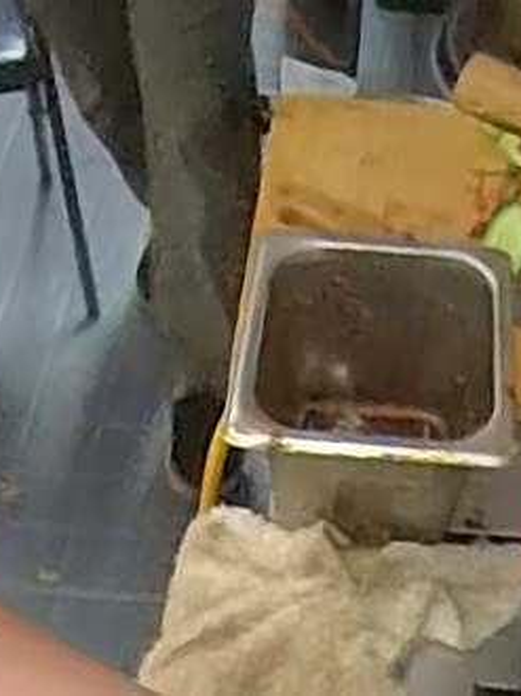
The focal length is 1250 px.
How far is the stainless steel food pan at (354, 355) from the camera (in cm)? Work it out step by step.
Endpoints: (374, 239), (376, 543)
Actual size ≈ 18.8 cm
Size in the image = sqrt((376 - 374)^2 + (543 - 239)^2) = 304 px
Depth = focal length * actual size / size in the image = 1250 * 18.8 / 304 = 77.3 cm
